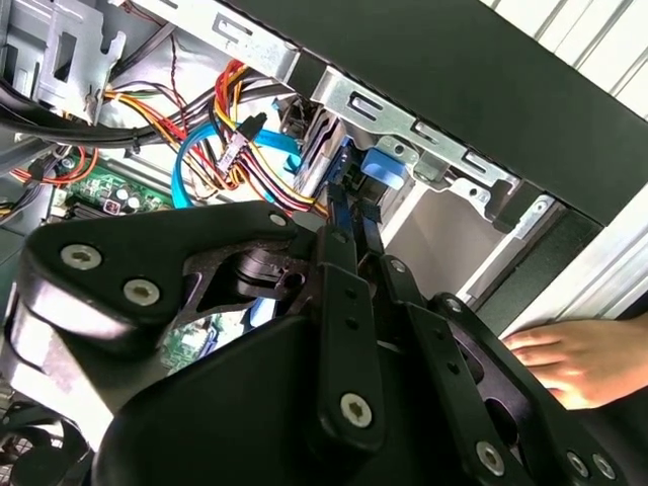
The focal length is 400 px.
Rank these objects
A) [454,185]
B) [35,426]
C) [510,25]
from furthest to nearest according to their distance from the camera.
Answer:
[35,426] > [454,185] > [510,25]

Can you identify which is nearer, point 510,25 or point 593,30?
point 510,25

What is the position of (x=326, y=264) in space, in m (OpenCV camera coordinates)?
(0.001, 0.006, 0.099)

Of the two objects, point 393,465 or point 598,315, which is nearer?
point 393,465

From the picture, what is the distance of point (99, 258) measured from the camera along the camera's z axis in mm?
71

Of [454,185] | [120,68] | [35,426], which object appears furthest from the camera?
[35,426]

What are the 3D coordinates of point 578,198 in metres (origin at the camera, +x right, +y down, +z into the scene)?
(0.095, -0.016, 0.147)

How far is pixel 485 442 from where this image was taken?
6.8cm

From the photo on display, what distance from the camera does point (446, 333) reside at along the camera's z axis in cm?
9.5

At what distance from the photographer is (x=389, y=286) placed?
4.50 inches

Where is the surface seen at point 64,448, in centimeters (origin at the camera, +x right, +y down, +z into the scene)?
(-21.9, 17.6, 33.6)

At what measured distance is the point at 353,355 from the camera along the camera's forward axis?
74 mm

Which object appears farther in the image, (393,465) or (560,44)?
(560,44)

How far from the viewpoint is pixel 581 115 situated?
0.133m

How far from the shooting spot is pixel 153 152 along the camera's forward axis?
0.304m

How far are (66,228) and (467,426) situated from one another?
0.081 m

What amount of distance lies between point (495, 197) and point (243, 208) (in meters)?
0.104

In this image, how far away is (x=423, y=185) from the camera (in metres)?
0.163

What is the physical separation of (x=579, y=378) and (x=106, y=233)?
435 millimetres

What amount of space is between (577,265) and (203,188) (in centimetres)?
34.5

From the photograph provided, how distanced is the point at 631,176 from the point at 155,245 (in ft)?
0.526

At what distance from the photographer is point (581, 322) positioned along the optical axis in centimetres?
40.2

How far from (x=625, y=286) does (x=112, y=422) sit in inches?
18.35
